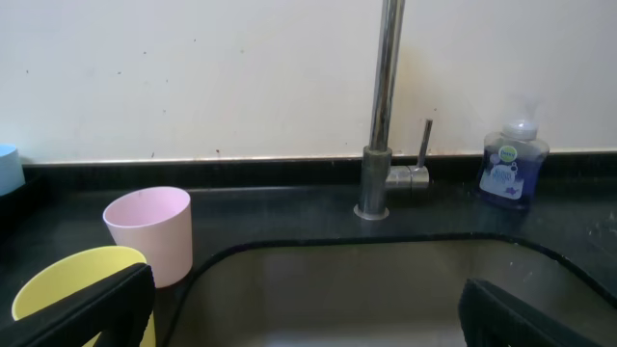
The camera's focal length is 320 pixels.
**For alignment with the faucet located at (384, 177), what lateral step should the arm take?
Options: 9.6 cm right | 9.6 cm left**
9.6 cm right

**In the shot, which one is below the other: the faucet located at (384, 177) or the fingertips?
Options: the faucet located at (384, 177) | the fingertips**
the fingertips

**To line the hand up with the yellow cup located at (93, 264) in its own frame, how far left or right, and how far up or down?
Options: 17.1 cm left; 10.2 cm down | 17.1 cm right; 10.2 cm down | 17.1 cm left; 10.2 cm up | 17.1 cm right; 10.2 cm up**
17.1 cm left; 10.2 cm down

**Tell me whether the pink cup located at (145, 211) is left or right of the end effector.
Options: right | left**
left

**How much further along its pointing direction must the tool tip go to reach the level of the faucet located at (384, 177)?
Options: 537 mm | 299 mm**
299 mm

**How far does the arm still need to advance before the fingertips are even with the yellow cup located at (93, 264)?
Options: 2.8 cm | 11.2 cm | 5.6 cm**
11.2 cm

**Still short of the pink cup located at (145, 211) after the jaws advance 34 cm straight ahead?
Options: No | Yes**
No

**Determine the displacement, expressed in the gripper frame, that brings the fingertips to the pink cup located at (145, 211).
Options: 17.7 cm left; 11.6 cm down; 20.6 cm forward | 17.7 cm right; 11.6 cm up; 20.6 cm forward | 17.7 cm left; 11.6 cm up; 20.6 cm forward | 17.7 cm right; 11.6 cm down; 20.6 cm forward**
17.7 cm left; 11.6 cm down; 20.6 cm forward

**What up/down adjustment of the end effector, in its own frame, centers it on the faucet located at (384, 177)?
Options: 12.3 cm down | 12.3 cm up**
12.3 cm down

